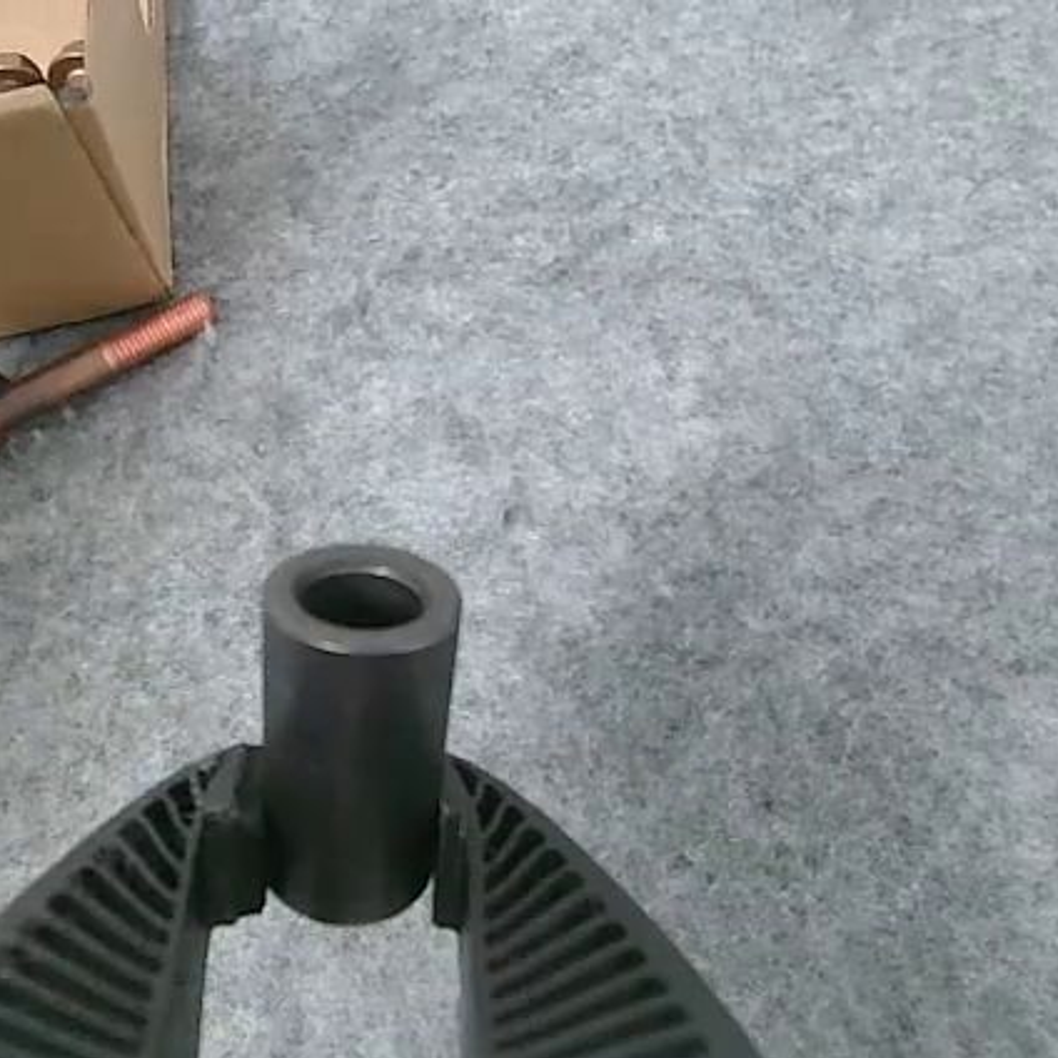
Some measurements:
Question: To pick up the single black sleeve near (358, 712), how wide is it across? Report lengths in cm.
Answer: From the image, the width of the single black sleeve near (358, 712) is estimated at 1.9 cm.

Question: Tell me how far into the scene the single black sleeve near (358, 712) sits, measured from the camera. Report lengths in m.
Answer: In camera coordinates, the single black sleeve near (358, 712) has a depth of 0.109 m.

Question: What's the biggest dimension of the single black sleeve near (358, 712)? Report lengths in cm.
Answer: Tip to tip, the single black sleeve near (358, 712) measures about 4.1 cm.

